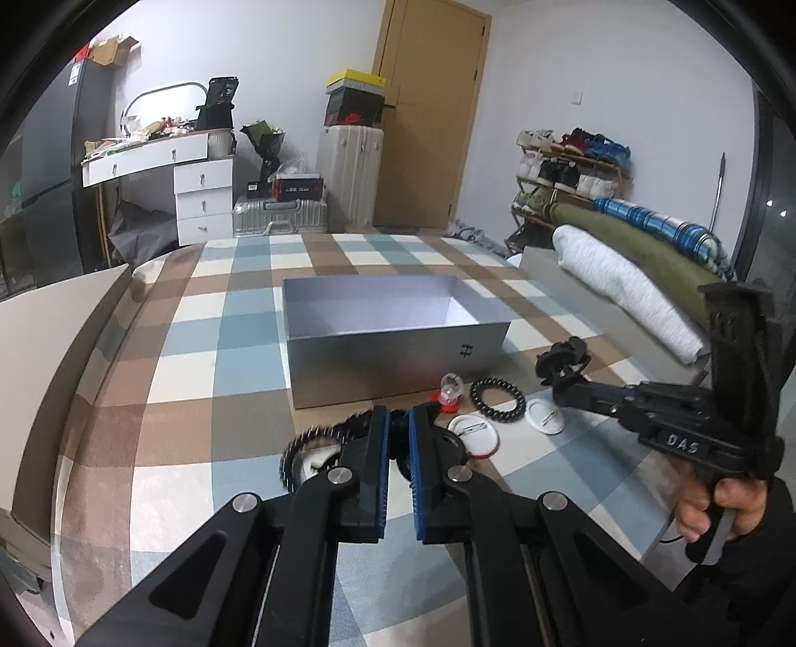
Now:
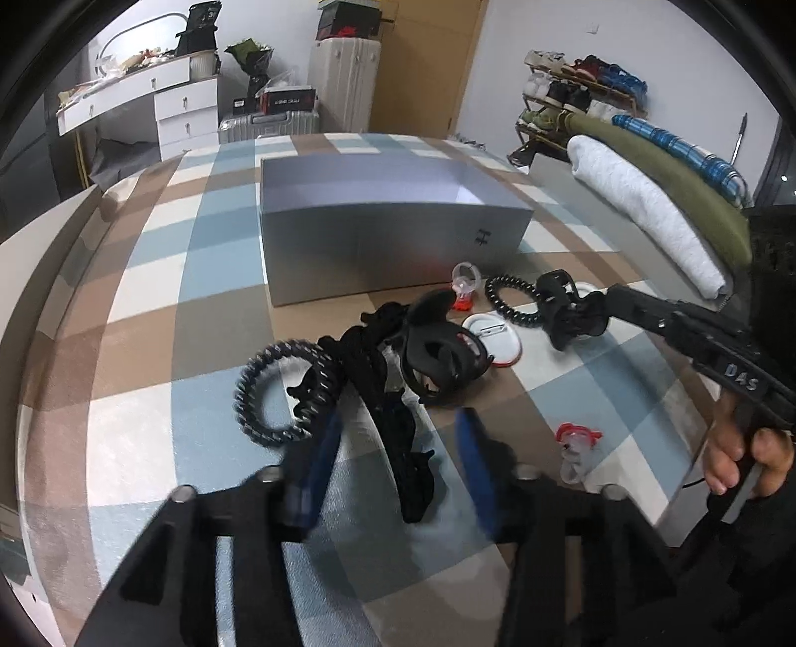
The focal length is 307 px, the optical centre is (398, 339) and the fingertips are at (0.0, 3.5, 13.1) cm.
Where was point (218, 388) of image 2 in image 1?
[255, 470]
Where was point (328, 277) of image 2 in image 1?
[340, 388]
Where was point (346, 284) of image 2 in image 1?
[354, 393]
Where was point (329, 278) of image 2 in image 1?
[341, 388]
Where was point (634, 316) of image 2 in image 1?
[592, 405]
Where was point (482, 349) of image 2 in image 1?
[462, 447]
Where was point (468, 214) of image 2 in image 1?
[453, 334]
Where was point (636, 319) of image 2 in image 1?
[593, 408]
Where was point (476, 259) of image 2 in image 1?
[461, 367]
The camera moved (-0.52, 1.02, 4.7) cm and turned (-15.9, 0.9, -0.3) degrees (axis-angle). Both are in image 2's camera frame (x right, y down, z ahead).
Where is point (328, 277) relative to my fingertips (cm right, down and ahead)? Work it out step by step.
Same point in image 1: (340, 388)
Lens distortion: too large to triangulate
Depth by eye: about 17.3 cm
Right of the camera: about -4.1 cm
Down from the camera: about -3.6 cm
From the fingertips = (right, down, depth) - fingertips = (-4.1, -3.6, 17.3) - (0.0, 3.5, 13.1) = (-4.1, -7.1, 4.2) cm
Between the fingers? no
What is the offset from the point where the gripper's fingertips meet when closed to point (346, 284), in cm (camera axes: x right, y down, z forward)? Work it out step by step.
Same point in image 1: (354, 393)
Lens distortion: too large to triangulate
Depth by eye: about 18.2 cm
Right of the camera = (x - centre x) * depth / focal length = (346 - 398) * 18.2 / 307 = -3.1 cm
Down from the camera = (y - centre y) * depth / focal length = (284 - 339) * 18.2 / 307 = -3.3 cm
From the fingertips = (right, down, depth) - fingertips = (-3.1, -3.3, 18.2) - (0.0, 3.5, 13.1) = (-3.1, -6.8, 5.1) cm
Between the fingers? no
